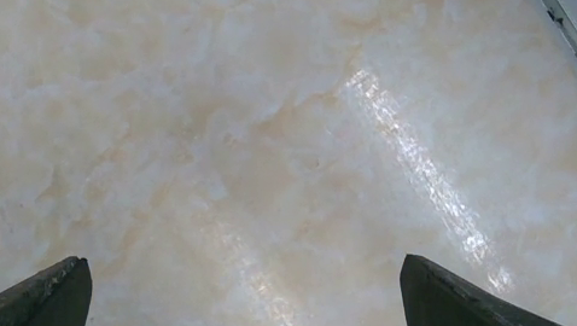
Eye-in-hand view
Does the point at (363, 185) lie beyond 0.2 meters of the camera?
Yes.
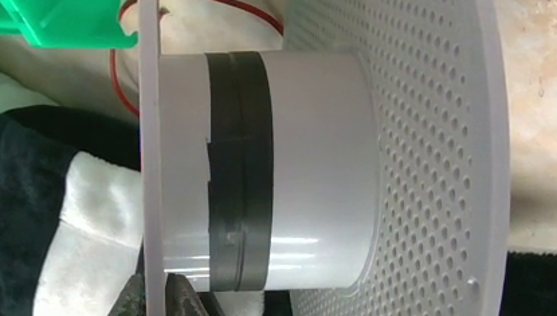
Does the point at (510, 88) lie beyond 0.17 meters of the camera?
Yes.
